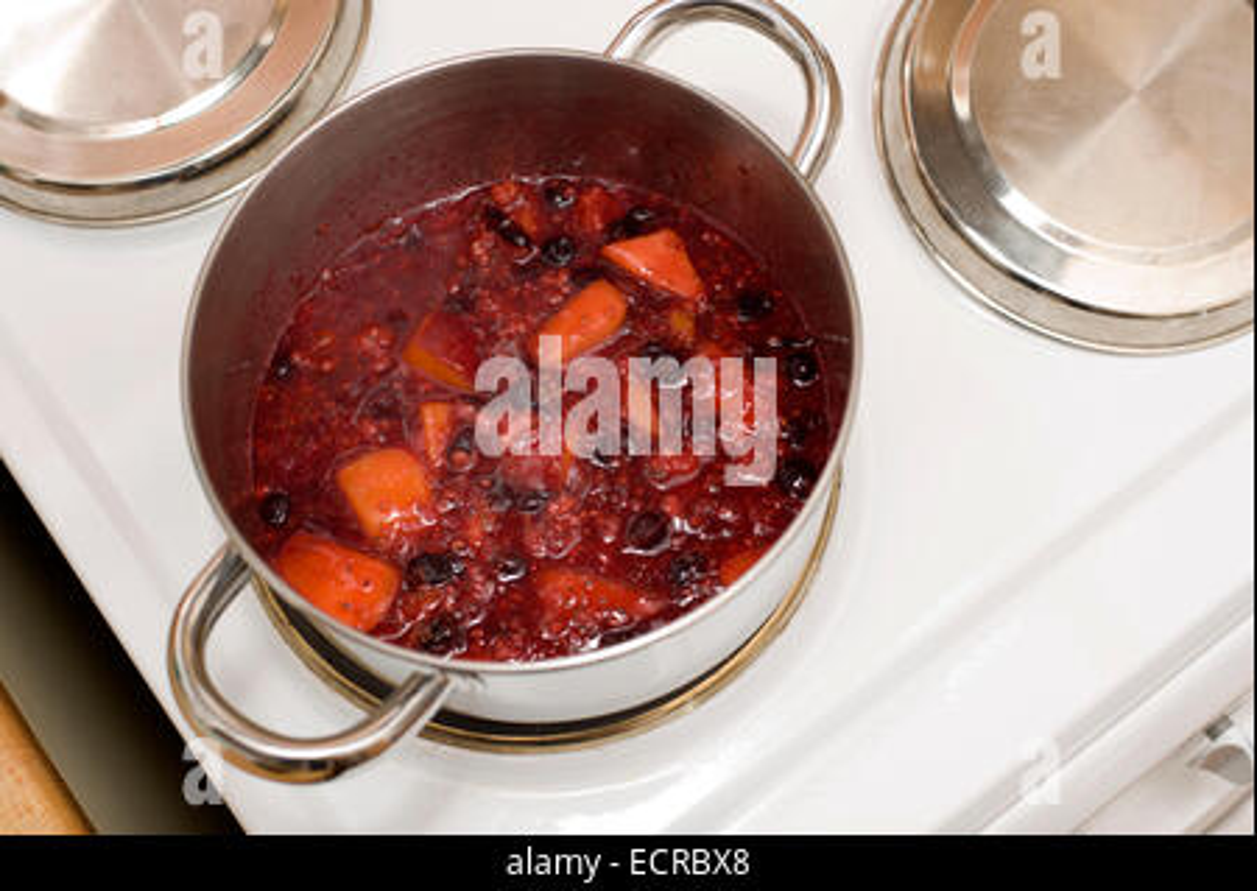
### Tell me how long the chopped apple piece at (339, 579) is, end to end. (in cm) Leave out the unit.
4.4

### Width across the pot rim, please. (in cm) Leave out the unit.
22.1

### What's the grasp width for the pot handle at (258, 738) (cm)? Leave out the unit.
7.9

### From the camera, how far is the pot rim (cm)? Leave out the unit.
65.6

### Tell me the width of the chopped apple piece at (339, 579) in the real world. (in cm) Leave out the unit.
2.5

